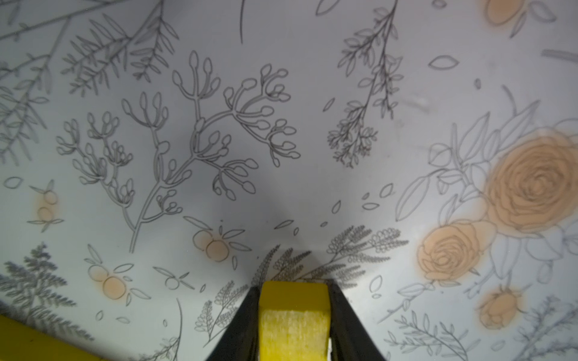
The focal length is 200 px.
The separation between the fingertips and the small yellow block near [293, 303] measures 1.3 cm.
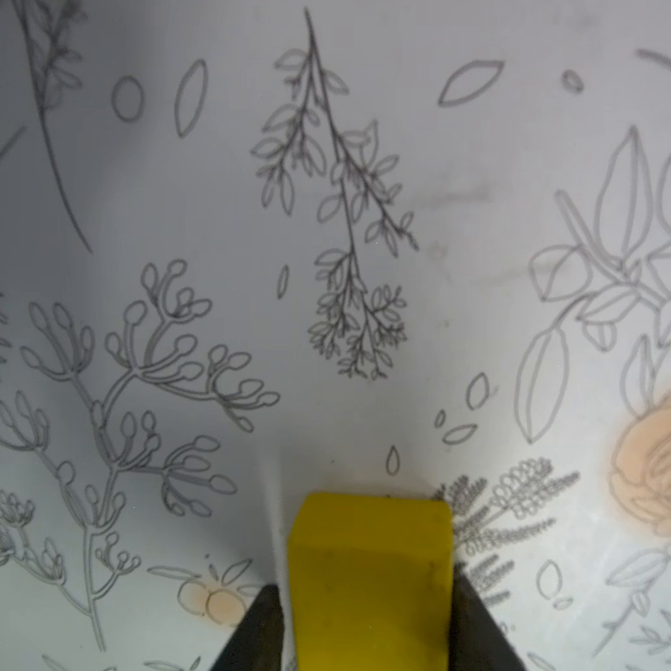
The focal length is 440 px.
The separation between the fingertips and the short yellow block near [369, 546] measures 2.3 cm.
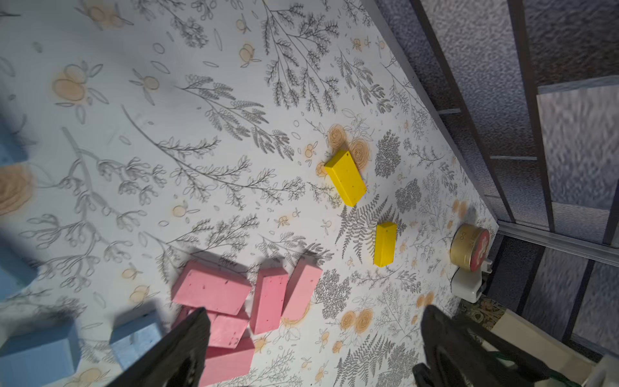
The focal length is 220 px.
The separation between the fingertips and the light blue block near [136, 336] measures 15.7 cm.
